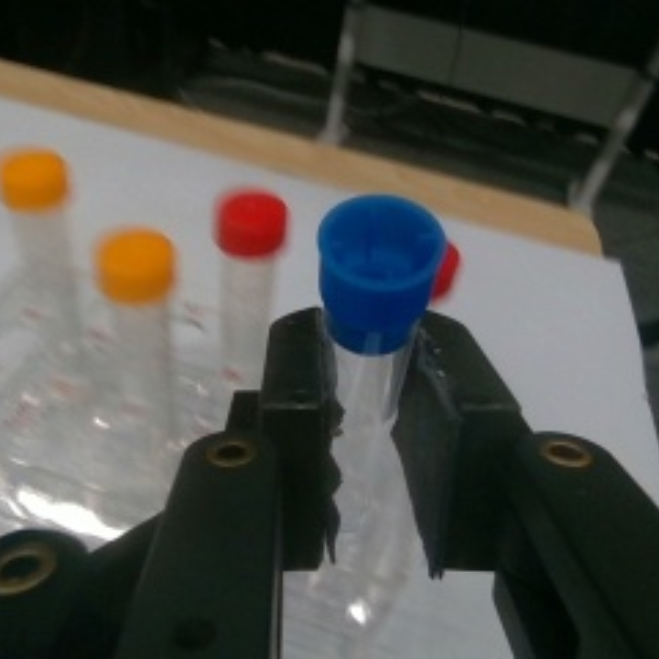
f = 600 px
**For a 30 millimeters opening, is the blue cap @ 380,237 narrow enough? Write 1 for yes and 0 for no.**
1

